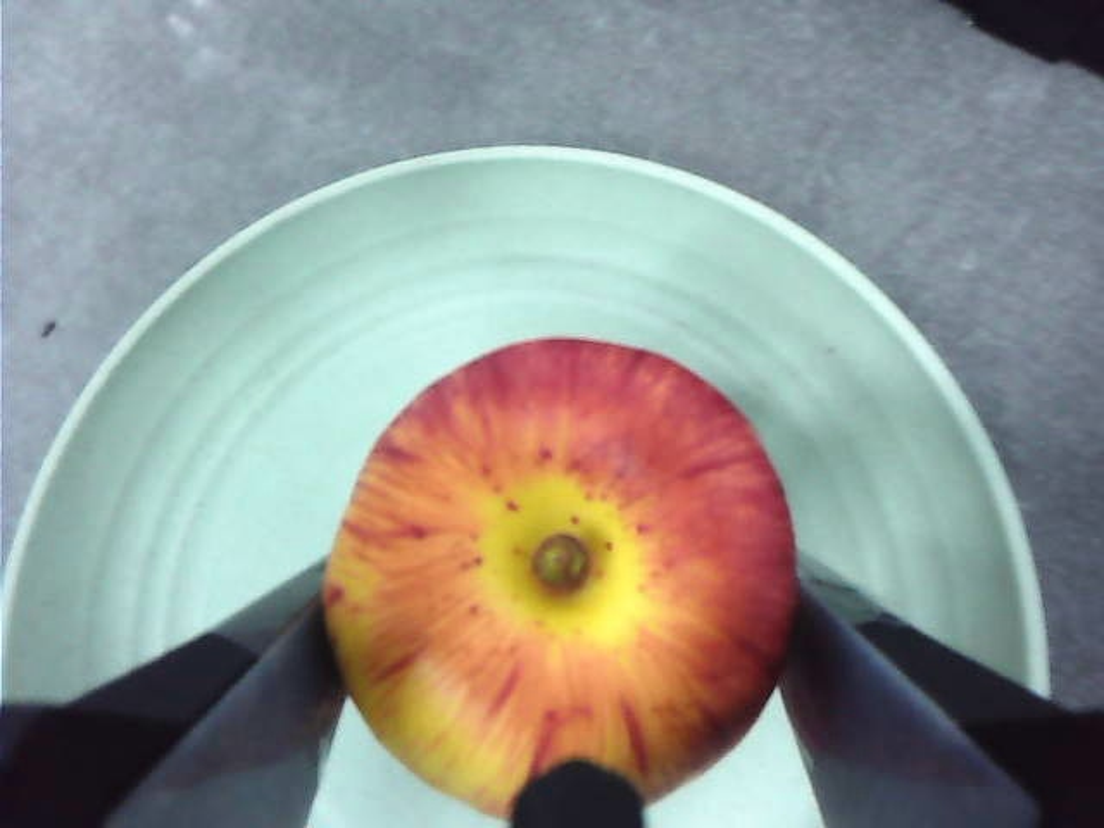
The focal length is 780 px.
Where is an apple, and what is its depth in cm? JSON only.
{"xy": [561, 582], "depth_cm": 9.4}
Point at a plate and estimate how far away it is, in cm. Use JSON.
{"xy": [197, 478], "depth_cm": 19.0}
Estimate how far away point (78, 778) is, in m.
0.063
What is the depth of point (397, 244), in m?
0.189
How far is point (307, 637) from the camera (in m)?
0.104
